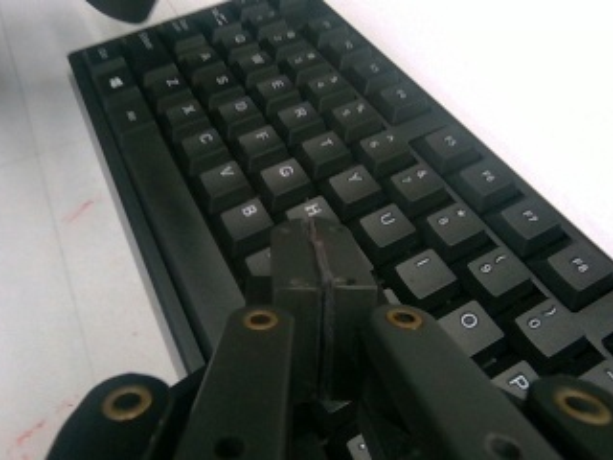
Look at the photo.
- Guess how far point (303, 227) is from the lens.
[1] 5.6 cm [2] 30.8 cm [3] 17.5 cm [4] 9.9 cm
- [4]
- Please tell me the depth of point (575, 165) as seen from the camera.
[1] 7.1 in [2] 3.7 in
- [1]
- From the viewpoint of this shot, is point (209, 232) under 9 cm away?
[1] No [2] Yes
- [1]
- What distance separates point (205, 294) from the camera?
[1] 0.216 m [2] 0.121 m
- [2]
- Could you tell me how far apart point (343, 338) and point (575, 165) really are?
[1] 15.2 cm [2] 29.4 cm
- [1]
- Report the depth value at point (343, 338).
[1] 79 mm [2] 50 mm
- [1]
